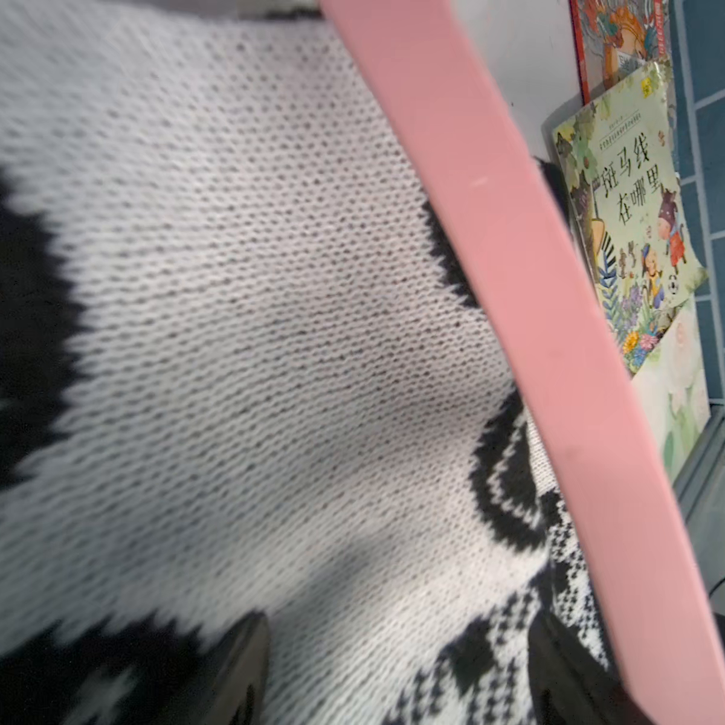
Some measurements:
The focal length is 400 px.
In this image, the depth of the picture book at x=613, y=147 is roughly 29 centimeters.
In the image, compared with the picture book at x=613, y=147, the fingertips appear lower.
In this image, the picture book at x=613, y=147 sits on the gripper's right.
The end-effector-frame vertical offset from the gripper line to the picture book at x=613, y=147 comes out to 10 centimeters up.
